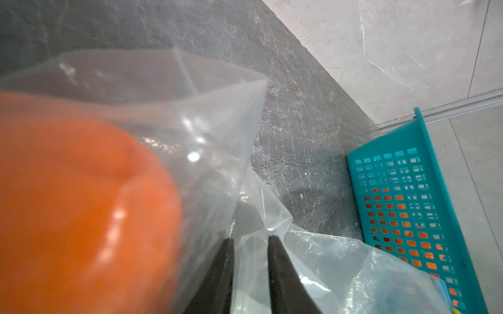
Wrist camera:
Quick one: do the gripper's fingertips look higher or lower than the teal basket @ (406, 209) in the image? lower
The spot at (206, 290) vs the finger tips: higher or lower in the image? lower
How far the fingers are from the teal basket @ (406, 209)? about 23.4 centimetres
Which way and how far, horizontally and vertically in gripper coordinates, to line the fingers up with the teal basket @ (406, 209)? right by 19.6 centimetres and down by 7.6 centimetres
